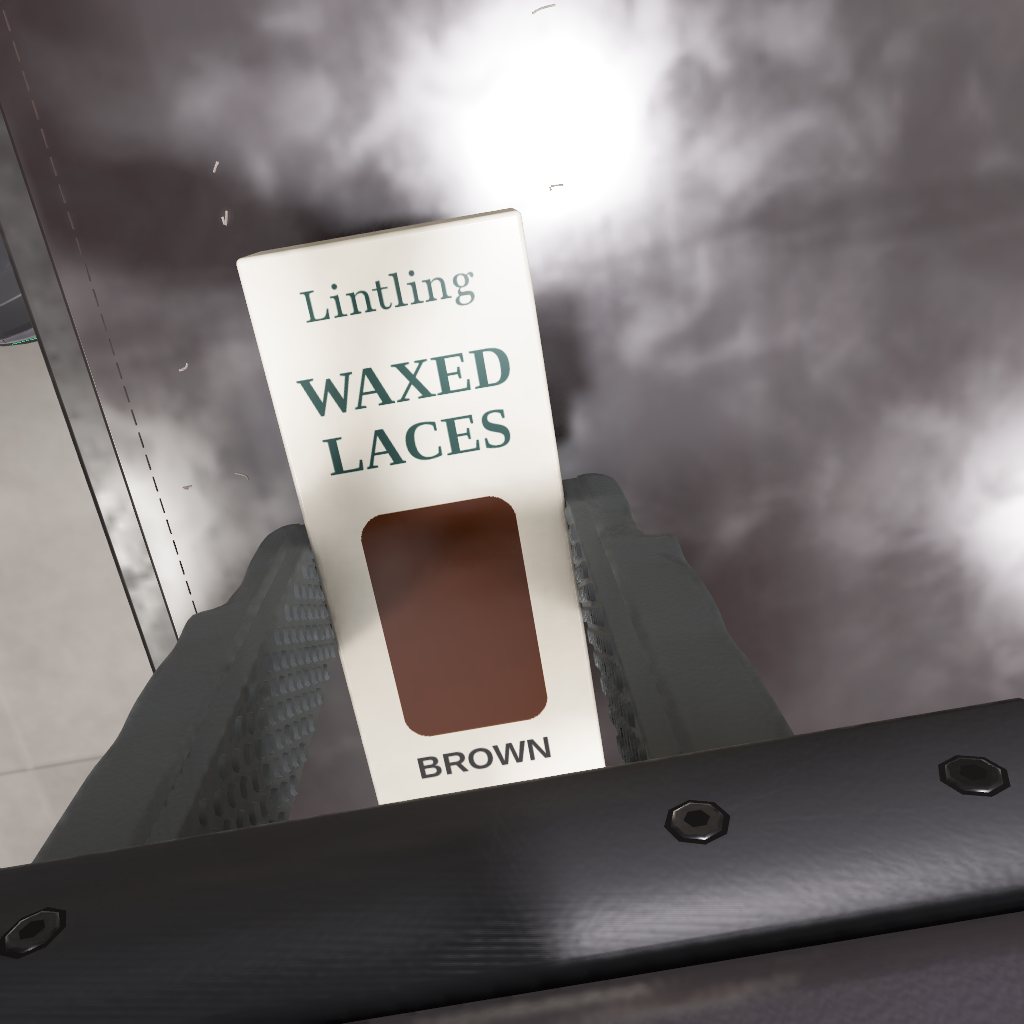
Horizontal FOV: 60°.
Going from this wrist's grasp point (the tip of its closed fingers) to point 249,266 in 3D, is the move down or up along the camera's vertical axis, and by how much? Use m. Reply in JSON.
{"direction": "up", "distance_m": 0.050}

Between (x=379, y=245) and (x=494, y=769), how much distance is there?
0.354 feet

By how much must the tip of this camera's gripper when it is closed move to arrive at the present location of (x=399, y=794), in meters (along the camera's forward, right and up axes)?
(0.005, -0.011, -0.051)

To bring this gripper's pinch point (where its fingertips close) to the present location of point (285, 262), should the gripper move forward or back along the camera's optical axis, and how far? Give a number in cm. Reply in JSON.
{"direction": "back", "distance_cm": 3.4}

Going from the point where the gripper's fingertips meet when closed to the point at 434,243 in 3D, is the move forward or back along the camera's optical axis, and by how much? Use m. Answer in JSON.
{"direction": "back", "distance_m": 0.033}

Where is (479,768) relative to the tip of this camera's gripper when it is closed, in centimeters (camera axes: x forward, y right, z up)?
(0.3, 0.6, -4.6)

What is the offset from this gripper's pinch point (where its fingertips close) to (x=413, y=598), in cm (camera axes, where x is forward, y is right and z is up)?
(-1.1, -0.6, -0.8)

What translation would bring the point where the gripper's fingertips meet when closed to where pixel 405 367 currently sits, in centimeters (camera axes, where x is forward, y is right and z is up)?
(-2.6, -0.6, 3.4)

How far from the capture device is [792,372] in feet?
0.75

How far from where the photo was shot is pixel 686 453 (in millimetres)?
236

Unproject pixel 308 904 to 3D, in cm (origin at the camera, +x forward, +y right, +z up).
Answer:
(6.5, -1.5, -2.9)

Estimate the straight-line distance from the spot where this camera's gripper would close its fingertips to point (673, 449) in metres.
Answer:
0.08

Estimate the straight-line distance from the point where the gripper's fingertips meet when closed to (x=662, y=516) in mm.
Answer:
78

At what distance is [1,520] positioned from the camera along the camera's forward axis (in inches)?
48.31

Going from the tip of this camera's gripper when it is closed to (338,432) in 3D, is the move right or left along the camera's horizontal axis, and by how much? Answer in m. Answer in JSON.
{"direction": "left", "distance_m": 0.019}

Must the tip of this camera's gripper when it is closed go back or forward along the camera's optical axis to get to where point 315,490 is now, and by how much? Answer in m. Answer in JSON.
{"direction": "back", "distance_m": 0.019}

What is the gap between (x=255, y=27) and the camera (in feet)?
0.65

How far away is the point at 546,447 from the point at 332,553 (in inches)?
1.79

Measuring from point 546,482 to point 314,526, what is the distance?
0.04m

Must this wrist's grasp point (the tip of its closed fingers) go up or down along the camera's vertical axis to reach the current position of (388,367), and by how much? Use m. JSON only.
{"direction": "up", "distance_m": 0.034}
